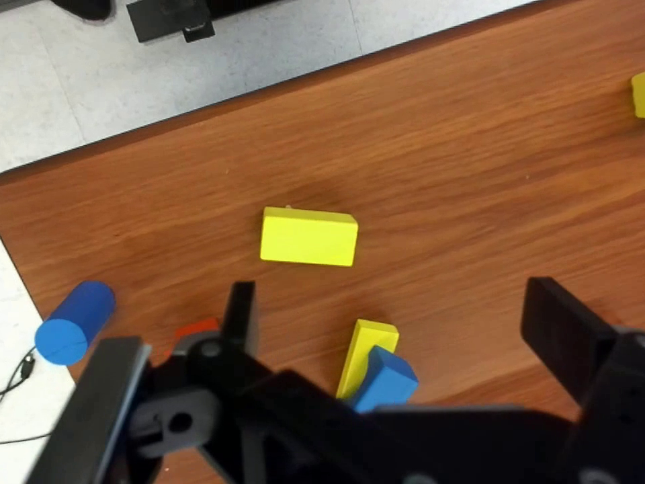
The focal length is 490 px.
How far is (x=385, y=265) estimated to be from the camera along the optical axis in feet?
1.173

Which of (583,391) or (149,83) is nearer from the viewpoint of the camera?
(583,391)

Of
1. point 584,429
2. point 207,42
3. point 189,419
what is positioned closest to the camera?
point 584,429

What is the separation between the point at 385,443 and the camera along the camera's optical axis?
2.99 inches

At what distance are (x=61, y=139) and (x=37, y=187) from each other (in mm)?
811

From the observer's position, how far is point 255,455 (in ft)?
0.316

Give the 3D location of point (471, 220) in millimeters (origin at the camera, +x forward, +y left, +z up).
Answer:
(353, -105, 15)

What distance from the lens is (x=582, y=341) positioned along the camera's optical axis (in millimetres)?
130

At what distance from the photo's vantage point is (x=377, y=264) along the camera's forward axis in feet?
1.171

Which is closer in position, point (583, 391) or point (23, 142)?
point (583, 391)

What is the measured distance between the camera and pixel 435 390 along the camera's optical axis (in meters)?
0.390

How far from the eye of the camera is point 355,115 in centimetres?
32.1

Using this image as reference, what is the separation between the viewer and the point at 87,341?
296mm

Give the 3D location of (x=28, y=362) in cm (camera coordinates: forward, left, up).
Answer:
(117.8, 71.3, -29.3)

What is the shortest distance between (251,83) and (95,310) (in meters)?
0.776

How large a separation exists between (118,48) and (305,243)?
883 millimetres

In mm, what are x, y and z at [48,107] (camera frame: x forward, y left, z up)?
(1004, 566, 277)

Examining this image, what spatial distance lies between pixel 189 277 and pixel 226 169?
8.3 centimetres

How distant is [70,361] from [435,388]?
0.263m

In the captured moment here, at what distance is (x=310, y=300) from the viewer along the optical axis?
0.361 m

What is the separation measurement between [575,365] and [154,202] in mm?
272

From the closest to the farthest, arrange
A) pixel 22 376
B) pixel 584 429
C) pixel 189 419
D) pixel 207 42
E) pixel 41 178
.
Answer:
1. pixel 584 429
2. pixel 189 419
3. pixel 41 178
4. pixel 207 42
5. pixel 22 376

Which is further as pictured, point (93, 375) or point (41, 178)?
point (41, 178)
